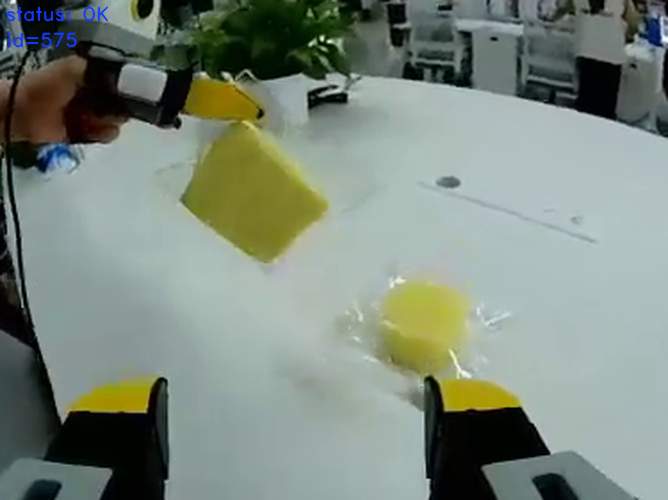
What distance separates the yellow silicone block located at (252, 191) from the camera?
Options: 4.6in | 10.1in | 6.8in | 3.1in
10.1in
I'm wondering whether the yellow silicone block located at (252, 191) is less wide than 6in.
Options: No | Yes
Yes
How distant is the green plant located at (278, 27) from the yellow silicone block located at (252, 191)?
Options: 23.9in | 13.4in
23.9in
